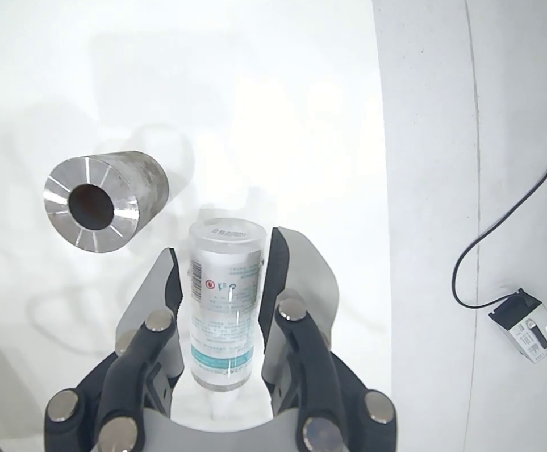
the spot at pixel (134, 80) z-depth ... 0.130m
measured depth of the plug located at (526, 325) ... 0.893m
the plug located at (526, 325) / the white labelled bottle located at (222, 307) distance ... 1.151m
depth reading for the spot at pixel (416, 371) ... 0.972m
front-most of the spot at pixel (368, 185), the white labelled bottle located at (222, 307) ... the white labelled bottle located at (222, 307)
more distant of the spot at pixel (108, 105) / the spot at pixel (523, 418) ... the spot at pixel (523, 418)
